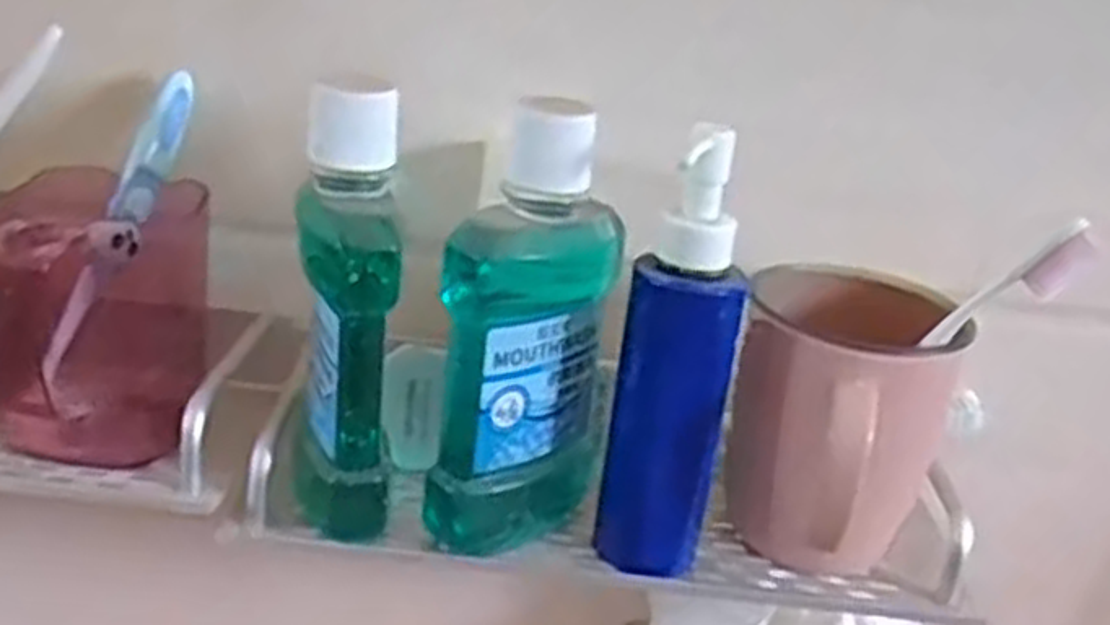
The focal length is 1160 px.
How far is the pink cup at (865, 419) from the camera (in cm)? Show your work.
Opposite edges: (850, 266), (850, 575)
Actual size: about 11.9 cm
Apparent size = 575 - 266 = 309 px
Depth = focal length * actual size / apparent size = 1160 * 11.9 / 309 = 44.7 cm
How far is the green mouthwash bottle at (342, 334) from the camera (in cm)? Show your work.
Opposite edges: (345, 73), (351, 540)
Actual size: about 17.7 cm
Apparent size = sqrt((351 - 345)^2 + (540 - 73)^2) = 467 px
Depth = focal length * actual size / apparent size = 1160 * 17.7 / 467 = 44.0 cm
